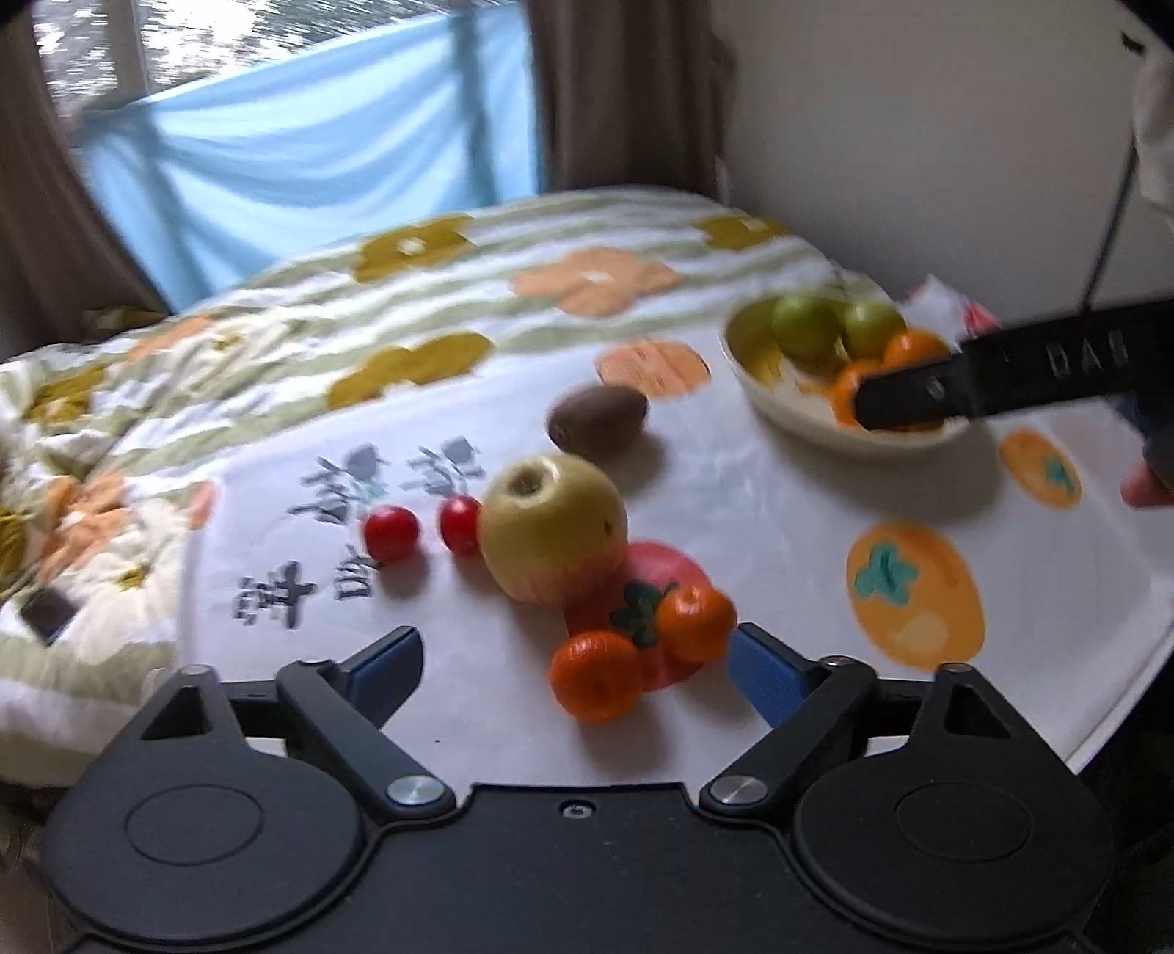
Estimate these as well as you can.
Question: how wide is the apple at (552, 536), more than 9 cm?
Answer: No

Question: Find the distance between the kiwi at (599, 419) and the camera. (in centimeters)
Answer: 32.4

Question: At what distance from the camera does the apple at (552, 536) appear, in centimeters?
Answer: 23.8

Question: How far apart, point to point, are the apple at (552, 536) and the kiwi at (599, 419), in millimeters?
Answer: 110

